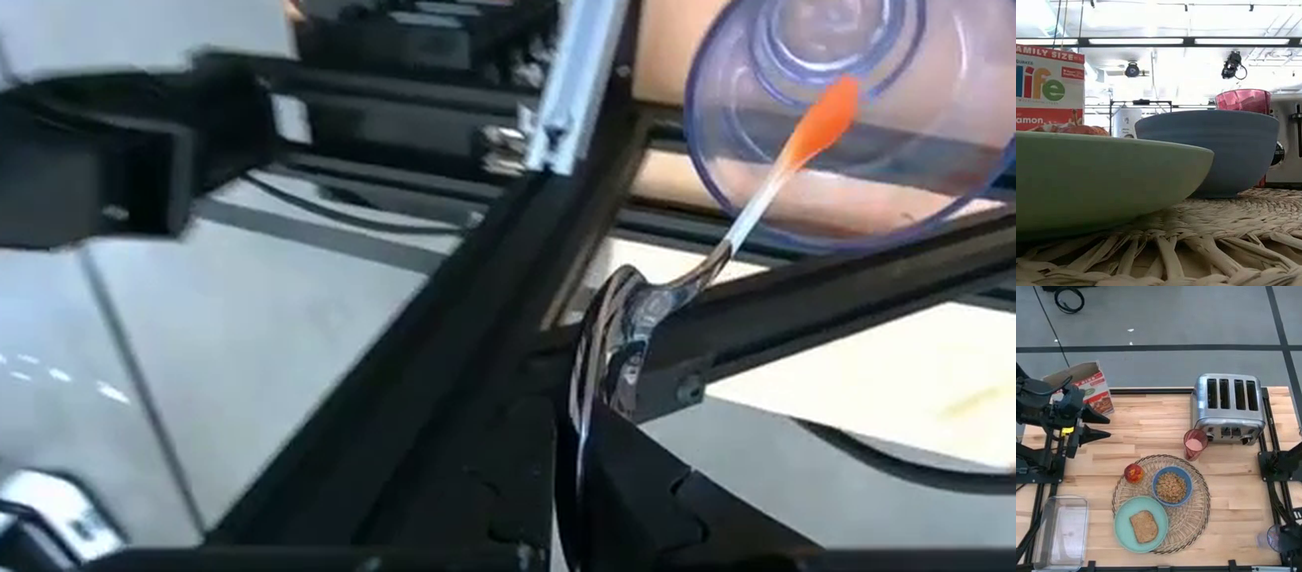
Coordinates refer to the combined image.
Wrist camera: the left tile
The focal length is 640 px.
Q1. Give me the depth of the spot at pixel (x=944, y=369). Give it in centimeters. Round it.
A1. 35 centimeters

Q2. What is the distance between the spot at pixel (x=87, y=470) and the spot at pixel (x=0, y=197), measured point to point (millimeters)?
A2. 3594 millimeters

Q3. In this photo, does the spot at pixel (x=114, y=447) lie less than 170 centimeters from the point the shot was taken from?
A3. no

